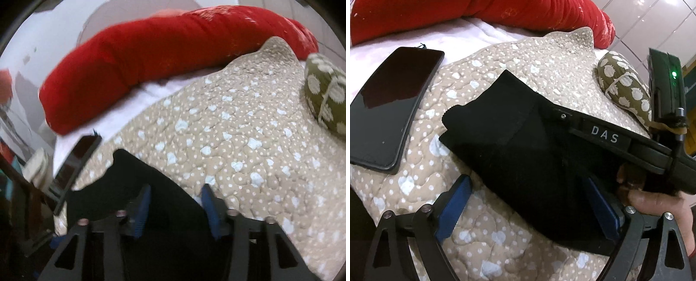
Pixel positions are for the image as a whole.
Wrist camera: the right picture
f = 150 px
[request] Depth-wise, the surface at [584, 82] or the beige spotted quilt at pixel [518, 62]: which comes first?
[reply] beige spotted quilt at pixel [518, 62]
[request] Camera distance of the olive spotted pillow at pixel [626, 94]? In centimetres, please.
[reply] 31.7
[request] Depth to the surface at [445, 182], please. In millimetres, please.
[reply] 95
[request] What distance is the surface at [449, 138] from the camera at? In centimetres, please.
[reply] 10.5
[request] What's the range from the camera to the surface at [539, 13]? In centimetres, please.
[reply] 26.8
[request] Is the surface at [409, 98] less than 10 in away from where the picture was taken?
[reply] Yes
